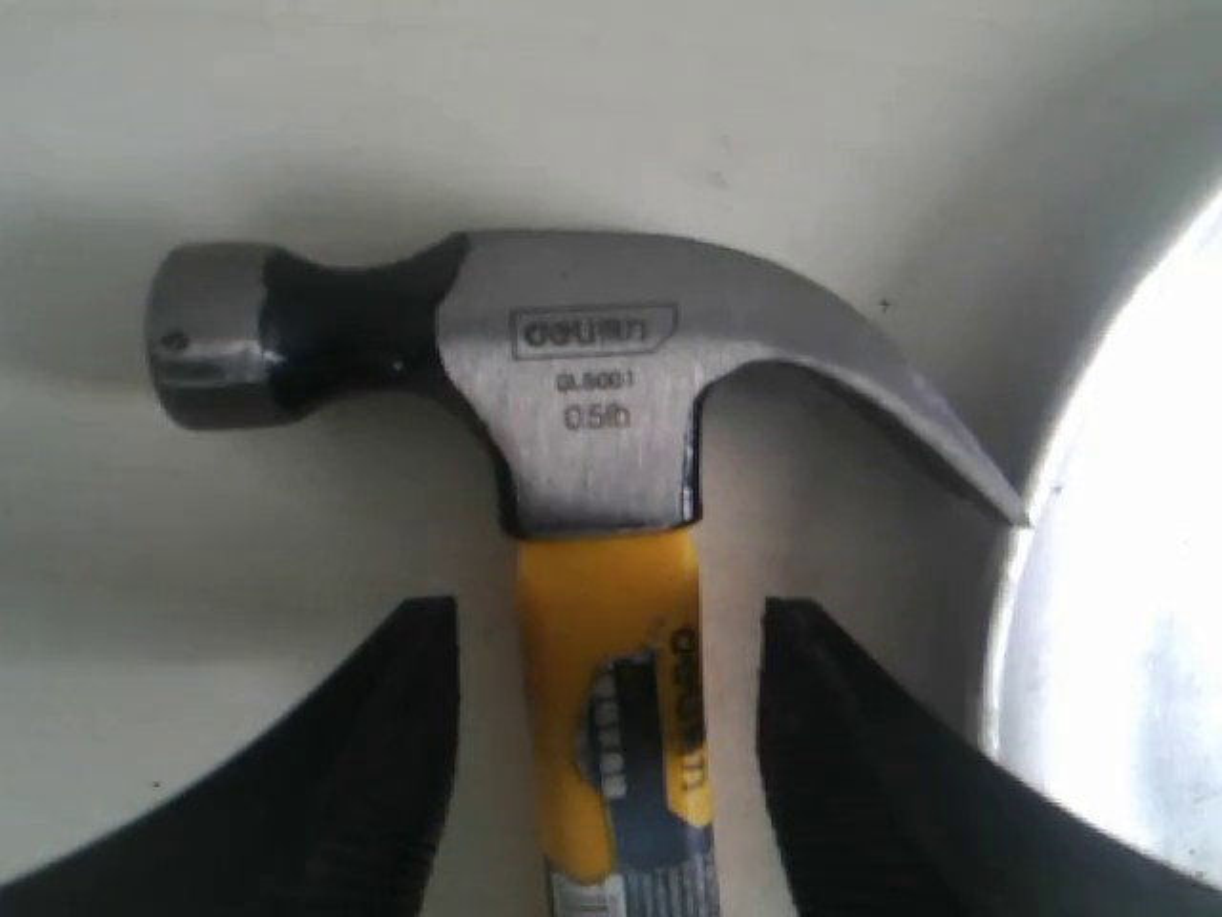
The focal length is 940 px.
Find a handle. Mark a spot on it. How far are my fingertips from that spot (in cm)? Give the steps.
Where the fingertips would meet: at (621, 666), depth: about 12.0 cm
Handle: at (608, 606), depth: about 12.1 cm
Ahead = object depth - fingertip depth = 12.1 - 12.0 = 0.1 cm
Right of the fingertips: about -0.2 cm
Down from the fingertips: about -0.7 cm
Straight-line distance = sqrt(ahead^2 + right^2 + down^2) = sqrt(0.1^2 + (-0.2)^2 + (-0.7)^2) = 0.7 cm
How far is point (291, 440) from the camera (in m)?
0.14
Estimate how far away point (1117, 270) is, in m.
0.14
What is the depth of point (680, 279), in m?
0.12
